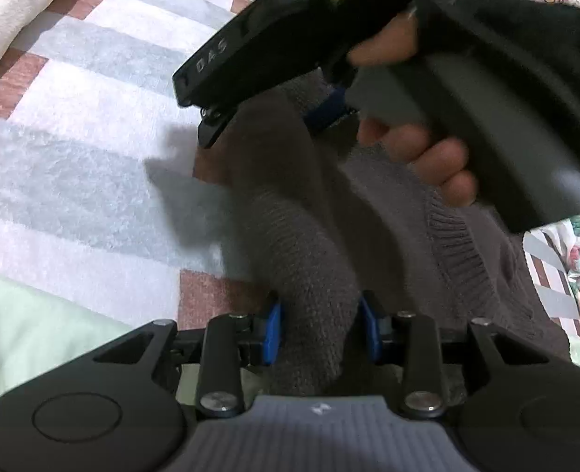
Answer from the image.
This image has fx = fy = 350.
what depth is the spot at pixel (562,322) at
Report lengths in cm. Approximately 52.0 cm
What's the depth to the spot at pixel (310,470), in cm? Approximately 4.6 cm
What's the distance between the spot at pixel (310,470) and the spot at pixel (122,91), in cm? Approximately 25.1 cm
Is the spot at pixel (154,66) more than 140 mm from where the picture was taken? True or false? True
